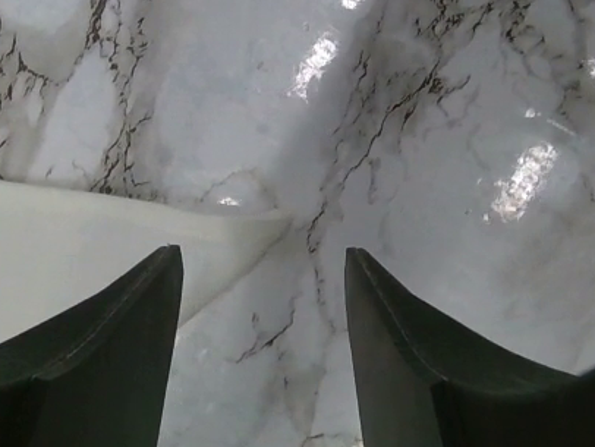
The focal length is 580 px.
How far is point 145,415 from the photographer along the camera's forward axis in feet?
0.365

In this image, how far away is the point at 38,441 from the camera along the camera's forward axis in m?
0.065

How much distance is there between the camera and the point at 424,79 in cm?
19.7

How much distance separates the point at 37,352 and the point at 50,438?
0.055 ft

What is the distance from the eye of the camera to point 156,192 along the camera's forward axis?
20.7 cm

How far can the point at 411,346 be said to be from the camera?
8.5 centimetres

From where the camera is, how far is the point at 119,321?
0.311ft

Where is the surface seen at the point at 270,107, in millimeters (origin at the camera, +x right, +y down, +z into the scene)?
(-10, -41, 201)

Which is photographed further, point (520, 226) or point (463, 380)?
point (520, 226)

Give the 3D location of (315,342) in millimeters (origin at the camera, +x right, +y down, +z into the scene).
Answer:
(6, 42, 209)

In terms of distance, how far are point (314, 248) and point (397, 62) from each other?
7.1 centimetres

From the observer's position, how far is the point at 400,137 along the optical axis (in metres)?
0.199

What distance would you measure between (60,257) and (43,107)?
5.5cm

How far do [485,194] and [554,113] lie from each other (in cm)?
3.6

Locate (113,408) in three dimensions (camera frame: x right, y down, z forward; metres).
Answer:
(-0.029, 0.029, 0.091)

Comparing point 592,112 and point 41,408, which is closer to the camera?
point 41,408

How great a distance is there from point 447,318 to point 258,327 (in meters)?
0.121

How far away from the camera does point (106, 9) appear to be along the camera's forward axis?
20.1 cm

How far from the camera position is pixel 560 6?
19.1cm

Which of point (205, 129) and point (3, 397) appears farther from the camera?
point (205, 129)

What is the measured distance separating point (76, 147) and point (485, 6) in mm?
153
